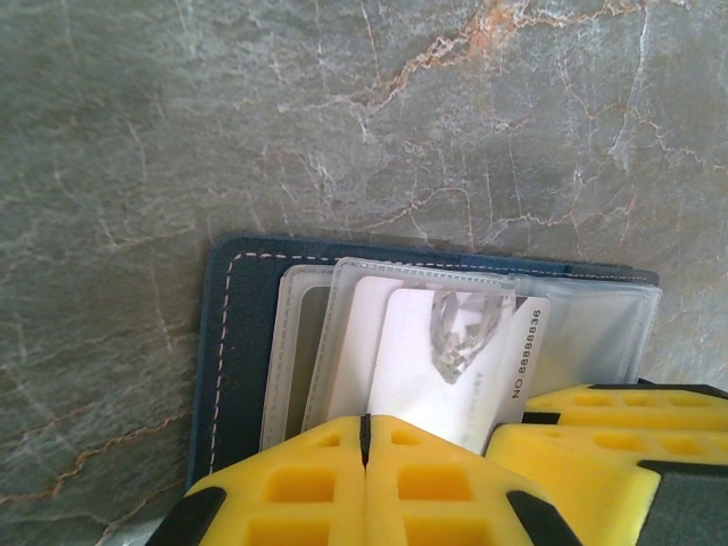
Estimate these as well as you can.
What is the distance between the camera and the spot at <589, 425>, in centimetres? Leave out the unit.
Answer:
11.1
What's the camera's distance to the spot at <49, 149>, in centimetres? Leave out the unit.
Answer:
6.1
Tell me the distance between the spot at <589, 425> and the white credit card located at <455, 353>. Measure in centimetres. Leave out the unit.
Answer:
4.0
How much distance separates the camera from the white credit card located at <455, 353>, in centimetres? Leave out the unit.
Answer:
10.7
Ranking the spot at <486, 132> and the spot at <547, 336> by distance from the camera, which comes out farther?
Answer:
spot at <547, 336>
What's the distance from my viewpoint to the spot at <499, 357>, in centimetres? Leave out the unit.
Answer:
11.5
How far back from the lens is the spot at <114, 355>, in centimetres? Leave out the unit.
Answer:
7.2
